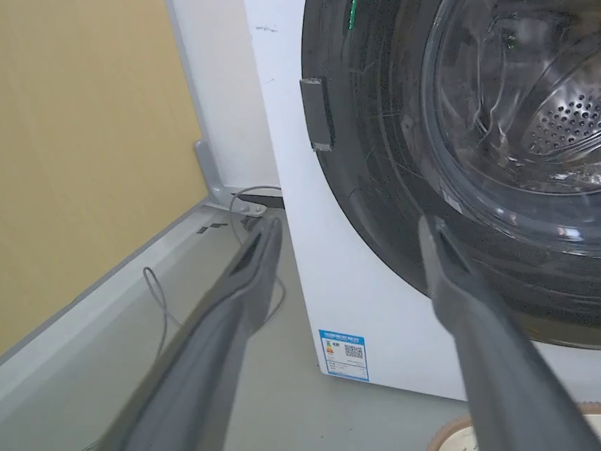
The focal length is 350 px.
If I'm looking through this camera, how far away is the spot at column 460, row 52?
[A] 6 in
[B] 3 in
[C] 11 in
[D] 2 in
[C]
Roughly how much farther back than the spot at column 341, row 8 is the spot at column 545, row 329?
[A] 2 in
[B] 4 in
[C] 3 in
[C]
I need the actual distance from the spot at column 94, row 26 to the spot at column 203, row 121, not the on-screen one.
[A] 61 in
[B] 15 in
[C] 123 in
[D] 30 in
[B]
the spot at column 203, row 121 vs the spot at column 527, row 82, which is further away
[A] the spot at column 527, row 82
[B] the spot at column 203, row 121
[B]
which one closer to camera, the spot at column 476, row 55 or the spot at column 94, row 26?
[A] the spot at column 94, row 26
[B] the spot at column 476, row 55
[B]
